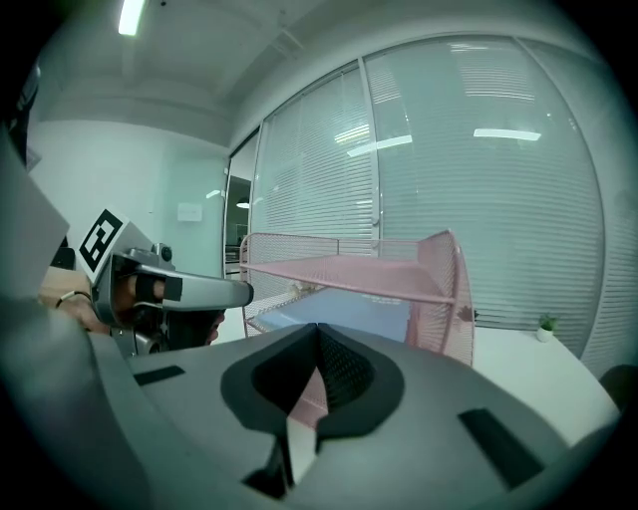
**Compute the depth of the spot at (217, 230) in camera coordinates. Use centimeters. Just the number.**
169.6

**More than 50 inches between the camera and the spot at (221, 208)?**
yep

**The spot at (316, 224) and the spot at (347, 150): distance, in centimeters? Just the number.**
42.9

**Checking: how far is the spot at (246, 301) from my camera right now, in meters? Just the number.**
0.121

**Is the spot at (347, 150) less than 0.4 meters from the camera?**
nope

